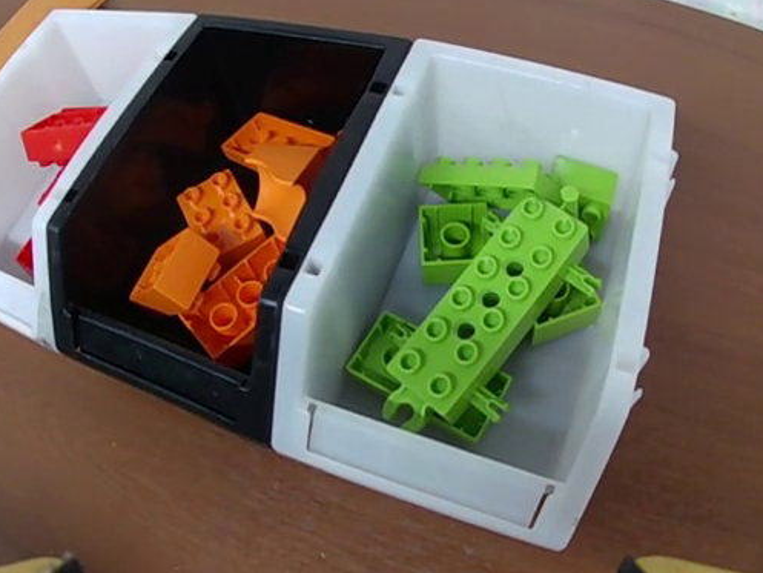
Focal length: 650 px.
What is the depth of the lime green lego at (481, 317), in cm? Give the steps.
Actual size ≈ 9.8 cm
Endpoints: (430, 416), (543, 199)
Size in the image = √((543 − 430)² + (416 − 199)²) = 245 px
Depth = focal length × actual size ÷ size in the image = 650 × 9.8 ÷ 245 = 26.0 cm
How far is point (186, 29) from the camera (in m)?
0.30
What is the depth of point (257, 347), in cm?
23.1
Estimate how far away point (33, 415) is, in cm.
30.0
